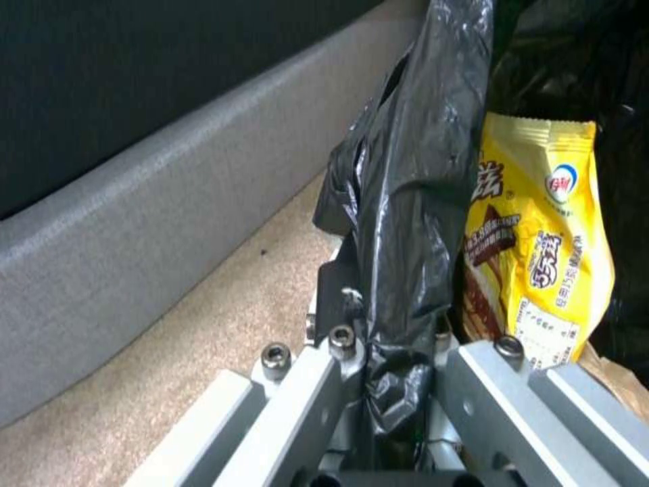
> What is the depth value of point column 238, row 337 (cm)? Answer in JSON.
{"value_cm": 43.5}
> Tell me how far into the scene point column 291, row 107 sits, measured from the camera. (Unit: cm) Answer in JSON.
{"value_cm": 45.1}
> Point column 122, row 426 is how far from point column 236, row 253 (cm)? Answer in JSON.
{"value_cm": 22.1}
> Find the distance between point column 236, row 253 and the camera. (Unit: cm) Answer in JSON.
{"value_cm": 50.5}
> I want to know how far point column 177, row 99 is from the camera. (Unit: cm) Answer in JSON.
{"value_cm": 35.0}
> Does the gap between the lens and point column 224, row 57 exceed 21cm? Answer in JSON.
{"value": true}
